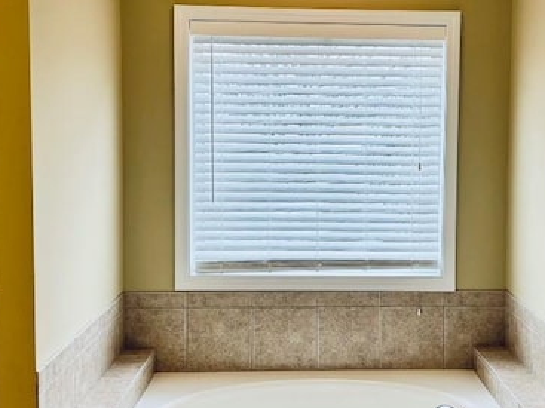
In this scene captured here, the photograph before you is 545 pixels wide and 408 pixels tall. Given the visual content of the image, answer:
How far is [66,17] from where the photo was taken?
76.3 inches

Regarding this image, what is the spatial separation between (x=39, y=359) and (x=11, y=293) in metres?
0.20

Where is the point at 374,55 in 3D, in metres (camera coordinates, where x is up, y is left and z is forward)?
(0.60, -0.41, 2.48)

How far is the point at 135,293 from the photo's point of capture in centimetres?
263

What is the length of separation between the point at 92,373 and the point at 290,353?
774 millimetres

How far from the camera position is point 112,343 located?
8.09 feet

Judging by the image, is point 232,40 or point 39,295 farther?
point 232,40

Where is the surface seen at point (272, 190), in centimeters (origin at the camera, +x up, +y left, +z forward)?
(6, 0, 259)

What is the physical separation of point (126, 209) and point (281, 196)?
62 cm

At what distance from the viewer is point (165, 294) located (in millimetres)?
2626

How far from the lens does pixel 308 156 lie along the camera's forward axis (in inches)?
101

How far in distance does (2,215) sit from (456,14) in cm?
177

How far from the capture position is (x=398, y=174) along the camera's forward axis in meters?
2.55

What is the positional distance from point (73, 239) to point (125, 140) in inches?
24.9

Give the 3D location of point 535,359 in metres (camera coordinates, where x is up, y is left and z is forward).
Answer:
(-0.55, -0.93, 2.18)

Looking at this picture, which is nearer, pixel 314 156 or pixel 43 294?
pixel 43 294

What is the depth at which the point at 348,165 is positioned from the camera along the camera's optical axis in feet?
8.38

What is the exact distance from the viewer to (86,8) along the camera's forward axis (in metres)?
2.12

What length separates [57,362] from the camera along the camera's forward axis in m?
1.93

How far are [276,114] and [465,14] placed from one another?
2.83 feet

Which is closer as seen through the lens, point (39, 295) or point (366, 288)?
point (39, 295)
